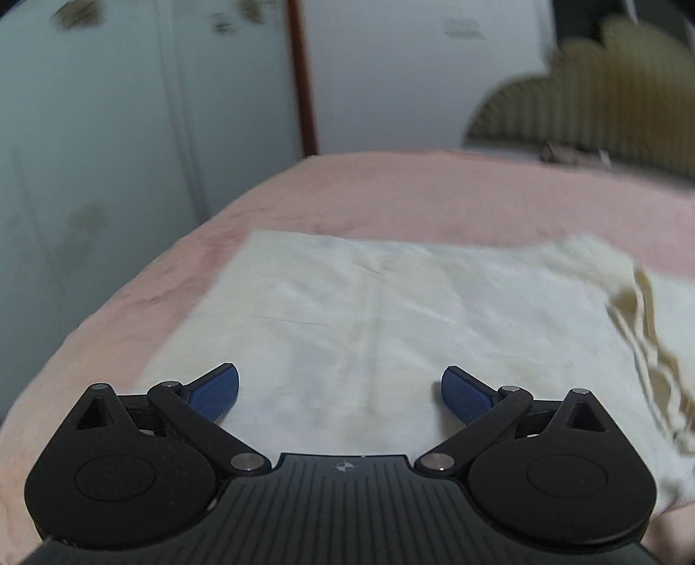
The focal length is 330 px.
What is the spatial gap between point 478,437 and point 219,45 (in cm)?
123.8

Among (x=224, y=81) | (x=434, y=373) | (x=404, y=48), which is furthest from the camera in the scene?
(x=404, y=48)

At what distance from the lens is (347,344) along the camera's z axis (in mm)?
190

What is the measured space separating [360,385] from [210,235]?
301 millimetres

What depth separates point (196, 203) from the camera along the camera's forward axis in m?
0.88

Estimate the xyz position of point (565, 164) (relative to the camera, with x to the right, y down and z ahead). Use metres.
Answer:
(0.877, -0.519, 0.990)

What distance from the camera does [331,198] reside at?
45.7cm

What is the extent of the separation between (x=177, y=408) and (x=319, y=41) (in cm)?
170.4

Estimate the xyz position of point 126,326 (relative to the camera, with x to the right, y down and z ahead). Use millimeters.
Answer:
(-194, 27, 250)

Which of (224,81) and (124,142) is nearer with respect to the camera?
(124,142)

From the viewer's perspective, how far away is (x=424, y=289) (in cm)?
22.8

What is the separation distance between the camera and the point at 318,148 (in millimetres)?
1558

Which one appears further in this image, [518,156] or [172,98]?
[518,156]

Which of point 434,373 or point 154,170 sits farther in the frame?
point 154,170

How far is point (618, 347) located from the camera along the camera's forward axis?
16.8 cm

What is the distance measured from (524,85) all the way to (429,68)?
440mm

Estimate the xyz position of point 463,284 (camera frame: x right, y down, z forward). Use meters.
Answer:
(0.090, -0.010, 0.231)

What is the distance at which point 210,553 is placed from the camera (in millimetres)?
38

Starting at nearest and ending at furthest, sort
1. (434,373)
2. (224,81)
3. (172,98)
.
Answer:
(434,373) → (172,98) → (224,81)

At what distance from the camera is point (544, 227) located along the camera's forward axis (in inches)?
13.66

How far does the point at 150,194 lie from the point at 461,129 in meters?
1.31

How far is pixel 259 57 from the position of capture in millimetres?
1039

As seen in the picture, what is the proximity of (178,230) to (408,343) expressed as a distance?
84.1cm
